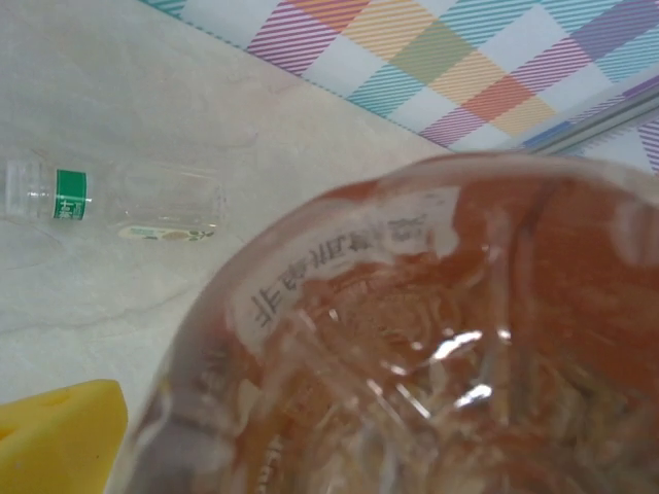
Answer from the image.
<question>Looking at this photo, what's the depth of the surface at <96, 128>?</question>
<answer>That's 36.3cm.</answer>
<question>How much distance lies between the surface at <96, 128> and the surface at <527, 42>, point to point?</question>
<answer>The distance is about 55.4cm.</answer>
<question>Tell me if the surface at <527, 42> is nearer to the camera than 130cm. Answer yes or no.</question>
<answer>yes</answer>
